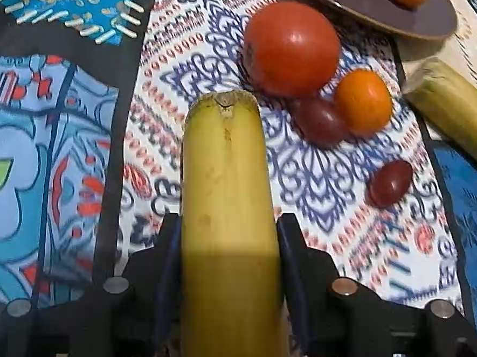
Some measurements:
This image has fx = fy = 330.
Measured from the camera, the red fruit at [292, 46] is 141 millimetres away.
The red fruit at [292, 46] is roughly 46 millimetres across.
